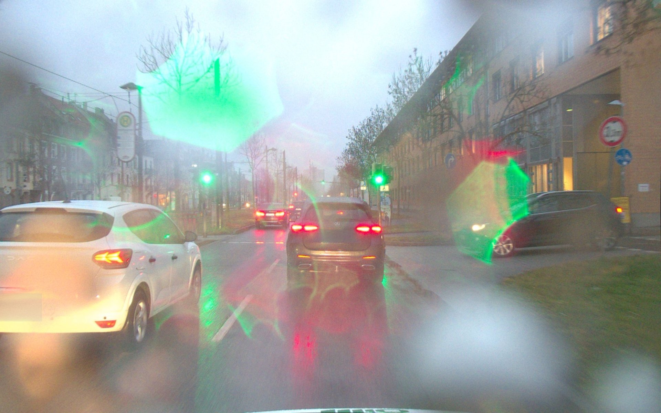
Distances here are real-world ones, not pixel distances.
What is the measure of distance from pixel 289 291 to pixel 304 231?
1.02 metres

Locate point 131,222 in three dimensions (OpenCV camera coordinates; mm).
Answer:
(-1981, 183, 5390)

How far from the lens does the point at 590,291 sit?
25.8ft

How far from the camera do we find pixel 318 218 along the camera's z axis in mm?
9676

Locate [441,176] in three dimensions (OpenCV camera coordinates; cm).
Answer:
(372, -90, 1958)

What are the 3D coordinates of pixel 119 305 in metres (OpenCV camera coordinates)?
(-1.92, 0.86, 4.94)

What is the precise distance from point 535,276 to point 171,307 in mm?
6023

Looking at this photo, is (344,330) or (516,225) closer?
(344,330)

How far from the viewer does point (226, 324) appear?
7140 millimetres

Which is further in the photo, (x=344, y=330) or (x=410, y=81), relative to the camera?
(x=410, y=81)

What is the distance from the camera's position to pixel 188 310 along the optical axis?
753 centimetres

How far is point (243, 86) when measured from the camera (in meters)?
22.9

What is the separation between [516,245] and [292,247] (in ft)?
22.3

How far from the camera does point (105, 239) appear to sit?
16.9 ft

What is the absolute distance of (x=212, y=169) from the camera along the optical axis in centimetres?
2455

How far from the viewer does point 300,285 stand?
9562 millimetres

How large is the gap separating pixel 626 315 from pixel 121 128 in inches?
542

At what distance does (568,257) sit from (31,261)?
462 inches

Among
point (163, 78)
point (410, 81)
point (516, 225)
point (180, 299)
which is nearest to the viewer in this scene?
point (180, 299)

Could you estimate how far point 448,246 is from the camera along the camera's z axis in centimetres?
1938

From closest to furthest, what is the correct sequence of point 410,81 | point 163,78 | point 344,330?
point 344,330 → point 410,81 → point 163,78

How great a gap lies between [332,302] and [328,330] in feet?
1.52

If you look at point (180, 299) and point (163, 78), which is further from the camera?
point (163, 78)
